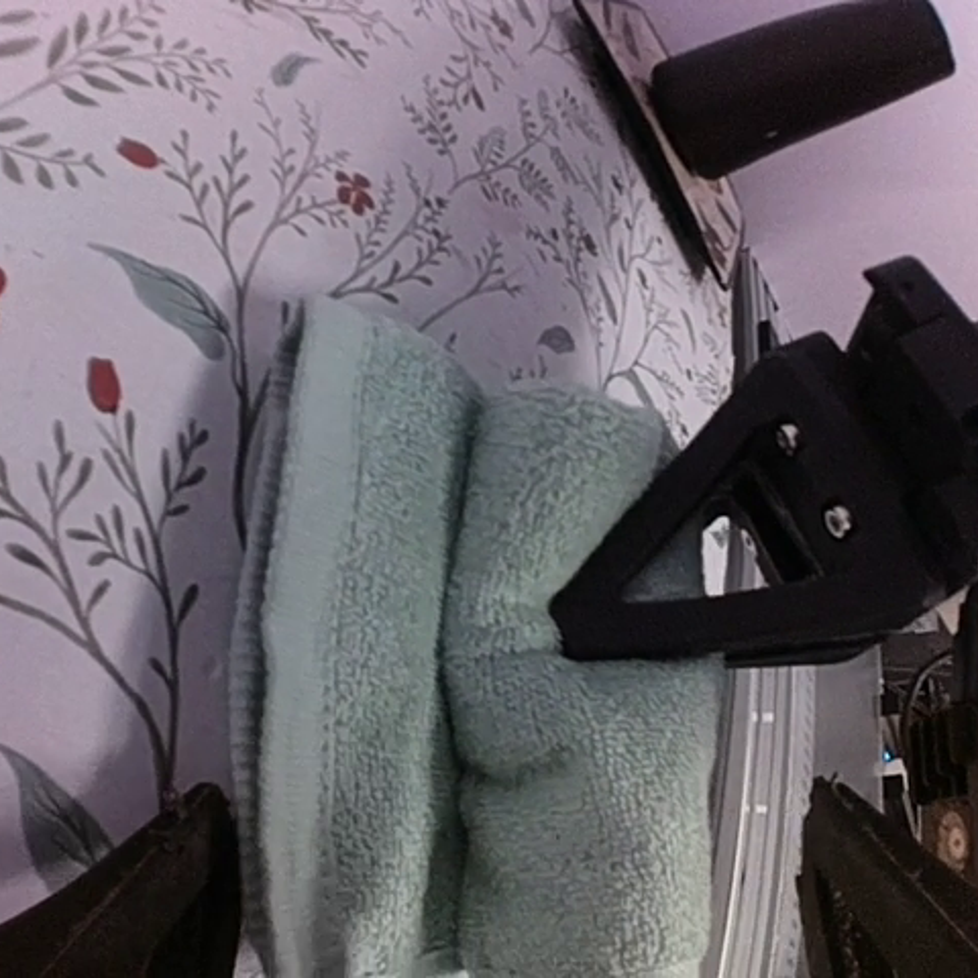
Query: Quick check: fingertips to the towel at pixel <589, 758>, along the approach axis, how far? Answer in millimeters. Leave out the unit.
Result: 19
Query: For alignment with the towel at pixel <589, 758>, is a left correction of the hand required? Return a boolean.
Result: False
